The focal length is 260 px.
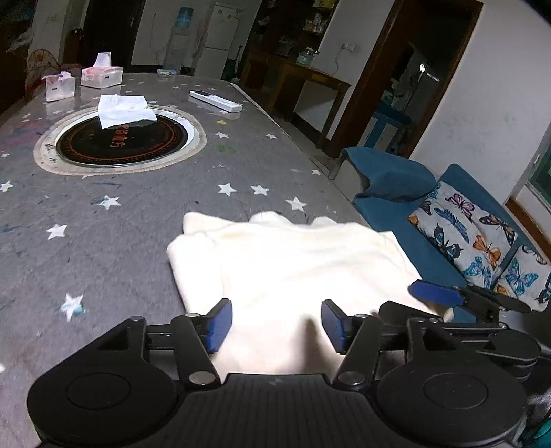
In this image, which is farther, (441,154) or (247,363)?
(441,154)

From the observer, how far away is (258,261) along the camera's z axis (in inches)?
8.31

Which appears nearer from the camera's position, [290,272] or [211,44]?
[290,272]

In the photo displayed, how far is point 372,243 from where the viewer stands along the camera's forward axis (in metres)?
0.290

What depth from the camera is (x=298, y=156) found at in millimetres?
459

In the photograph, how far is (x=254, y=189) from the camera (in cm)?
32.9

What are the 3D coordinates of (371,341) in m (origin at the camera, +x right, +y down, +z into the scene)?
(0.032, 0.034, 0.080)

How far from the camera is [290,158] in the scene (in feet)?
1.458

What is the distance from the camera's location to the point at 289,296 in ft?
0.632

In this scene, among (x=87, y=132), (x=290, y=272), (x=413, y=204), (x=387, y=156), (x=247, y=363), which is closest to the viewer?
(x=247, y=363)

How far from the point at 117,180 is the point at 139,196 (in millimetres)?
46

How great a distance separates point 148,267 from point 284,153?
340 millimetres

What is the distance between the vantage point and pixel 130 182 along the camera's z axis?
0.858 feet

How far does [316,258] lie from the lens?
0.237 m

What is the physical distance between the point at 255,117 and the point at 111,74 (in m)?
0.447

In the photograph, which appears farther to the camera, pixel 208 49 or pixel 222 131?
pixel 208 49

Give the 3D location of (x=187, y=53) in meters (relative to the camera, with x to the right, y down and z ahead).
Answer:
(-1.539, -3.234, 3.319)

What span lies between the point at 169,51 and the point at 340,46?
297.2 cm

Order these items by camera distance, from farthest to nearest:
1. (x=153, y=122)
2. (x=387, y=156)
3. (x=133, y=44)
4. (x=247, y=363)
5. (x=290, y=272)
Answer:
(x=133, y=44) → (x=387, y=156) → (x=153, y=122) → (x=290, y=272) → (x=247, y=363)

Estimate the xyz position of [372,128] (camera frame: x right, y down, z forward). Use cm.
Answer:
(111.3, -133.3, 263.0)

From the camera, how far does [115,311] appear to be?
0.157m

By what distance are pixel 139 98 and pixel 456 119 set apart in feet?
5.988

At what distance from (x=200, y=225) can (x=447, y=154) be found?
181.4 centimetres
